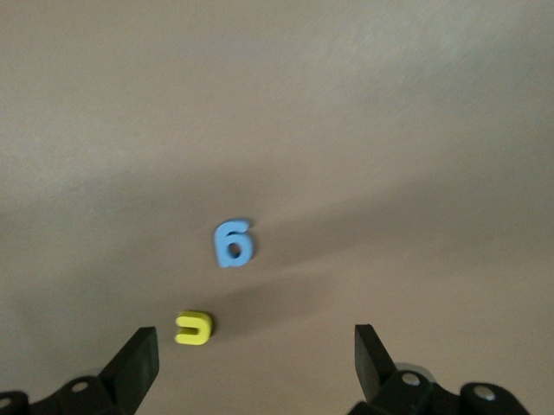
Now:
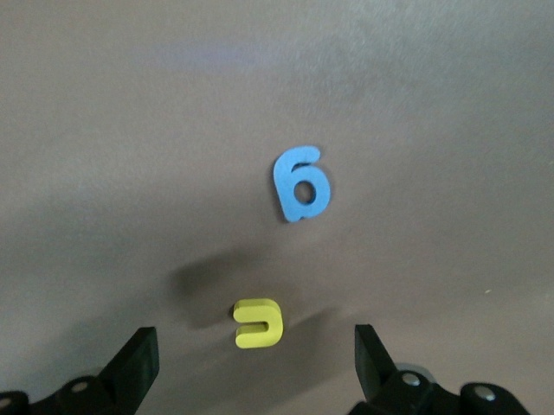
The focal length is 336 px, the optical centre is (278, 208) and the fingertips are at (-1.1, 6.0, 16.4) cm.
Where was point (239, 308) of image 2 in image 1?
[181, 317]
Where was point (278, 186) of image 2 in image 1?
[216, 244]
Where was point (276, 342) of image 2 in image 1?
[203, 343]
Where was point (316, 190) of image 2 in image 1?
[242, 249]
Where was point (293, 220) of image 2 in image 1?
[224, 267]
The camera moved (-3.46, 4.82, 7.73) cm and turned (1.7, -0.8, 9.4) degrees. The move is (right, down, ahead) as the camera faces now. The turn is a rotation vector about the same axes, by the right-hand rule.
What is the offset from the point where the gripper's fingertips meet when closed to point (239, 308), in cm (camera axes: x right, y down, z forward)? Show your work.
In image 1: (181, 317)
Lens distortion: small
Without the rotation = (181, 317) rotated by (-1.7, 0.8, -9.4) degrees = (205, 342)
Disparity in x = 205 − 239 = -34 px
Pixels from centre = 205 − 278 = -73 px
Depth = (focal length × move right − pixels from centre × move ahead) / disparity = (336 × (-3.46) − (-73) × 7.73) / (-34) = (-1162.56 − (-564.29)) / (-34) = -598.27 / (-34) = 17.6 cm
Right of the camera = (x − centre x) × depth / focal length = (239 − 278) × 17.6 / 336 = -2.0 cm
Down from the camera = (y − centre y) × depth / focal length = (308 − 208) × 17.6 / 336 = 5.2 cm
Offset = (right, down, depth) − fingertips = (-2.0, 5.2, 17.6) − (-1.1, 6.0, 16.4) = (-0.9, -0.8, 1.2) cm
Between the fingers? maybe
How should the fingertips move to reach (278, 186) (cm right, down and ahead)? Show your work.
In image 1: (216, 244)
Lens distortion: small
Without the rotation = (216, 244) rotated by (-1.7, 0.8, -9.4) degrees = (228, 263)
Disparity in y = 263 − 186 = 77 px
Pixels from centre = 263 − 208 = 55 px
Depth = (focal length × move down − pixels from centre × move ahead) / disparity = (336 × 4.82 − 55 × 7.73) / 77 = (1619.52 − 425.15) / 77 = 1194.37 / 77 = 15.5 cm
Right of the camera = (x − centre x) × depth / focal length = (278 − 278) × 15.5 / 336 = 0.0 cm
Down from the camera = (y − centre y) × depth / focal length = (186 − 208) × 15.5 / 336 = -1.0 cm
Offset = (right, down, depth) − fingertips = (0.0, -1.0, 15.5) − (-1.1, 6.0, 16.4) = (1.1, -7.0, -0.9) cm
Between the fingers? no
